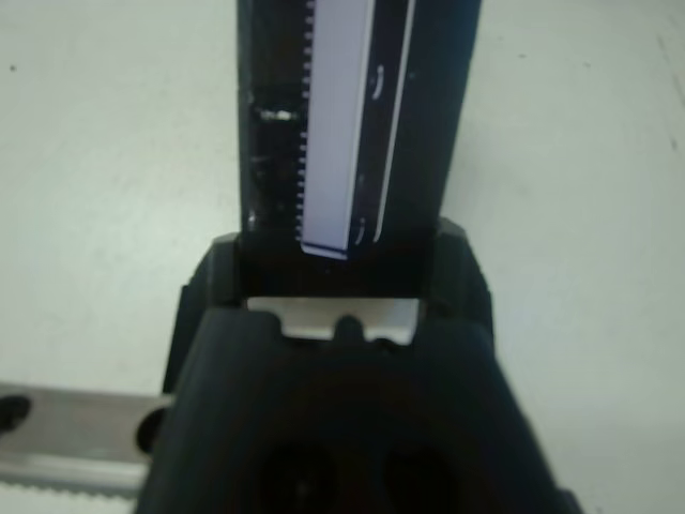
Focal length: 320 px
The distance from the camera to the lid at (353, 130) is 8.7 centimeters.
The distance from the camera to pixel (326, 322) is 12.3 centimeters.
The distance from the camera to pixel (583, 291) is 13.6 centimeters.
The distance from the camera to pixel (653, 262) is 14.2 centimeters.
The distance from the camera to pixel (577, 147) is 15.2 centimeters.
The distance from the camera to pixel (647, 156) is 15.4 centimeters.
